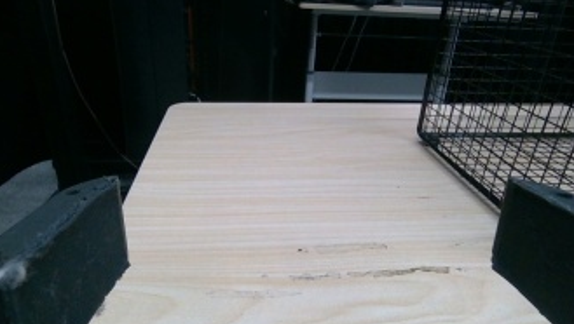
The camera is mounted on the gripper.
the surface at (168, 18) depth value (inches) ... 55
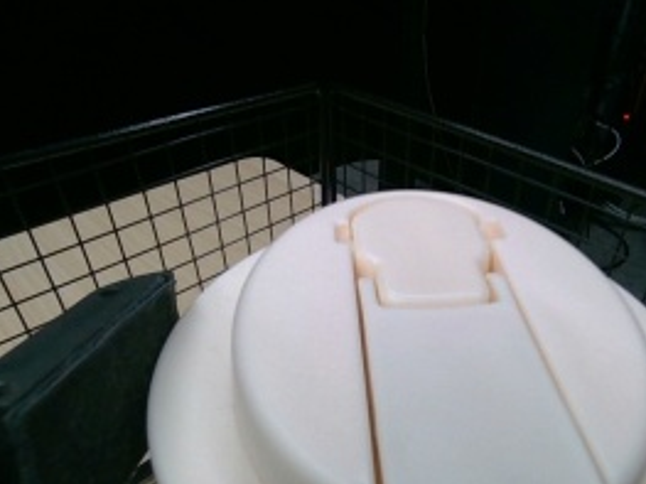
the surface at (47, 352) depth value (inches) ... 3
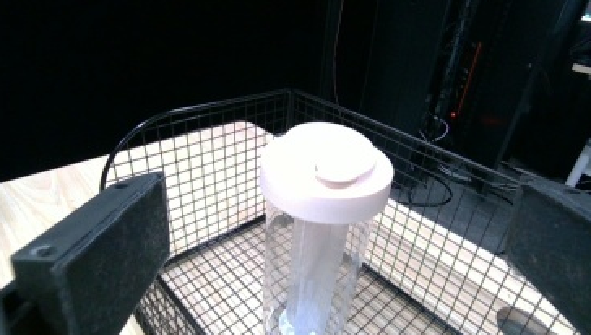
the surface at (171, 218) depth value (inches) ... 17
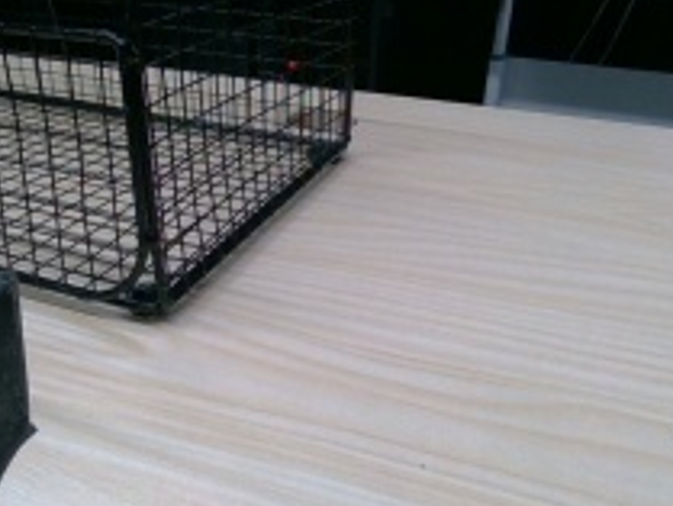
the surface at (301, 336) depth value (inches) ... 10
